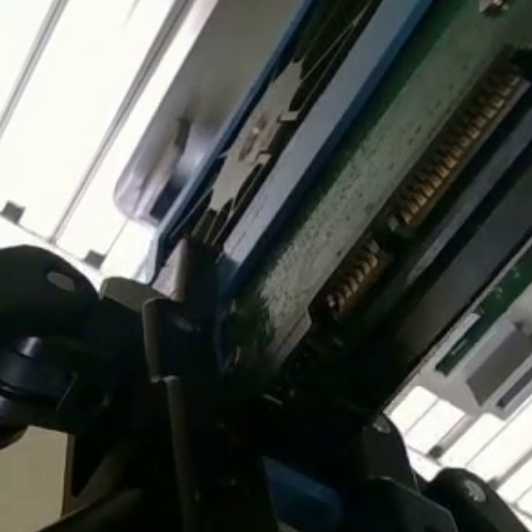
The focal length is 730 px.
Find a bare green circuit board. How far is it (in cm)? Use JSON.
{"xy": [461, 40], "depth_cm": 10.4}
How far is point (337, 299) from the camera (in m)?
0.111
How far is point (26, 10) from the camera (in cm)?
27.4
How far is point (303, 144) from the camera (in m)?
0.137
